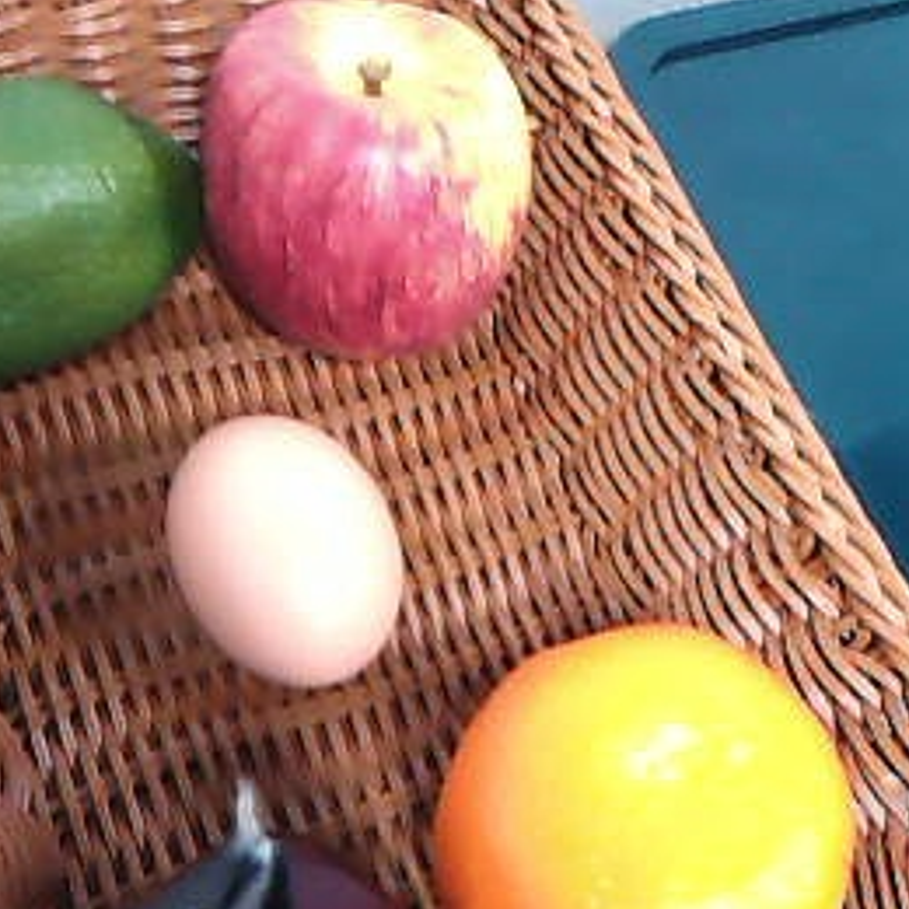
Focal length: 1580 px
[INFO] the apple at (x=361, y=117) real width: 7 cm
[INFO] the apple at (x=361, y=117) camera depth: 32 cm
[INFO] the egg span across: 4 cm
[INFO] point-to-point distance the basket at (x=12, y=728)–the green fruit at (x=12, y=218): 10 cm
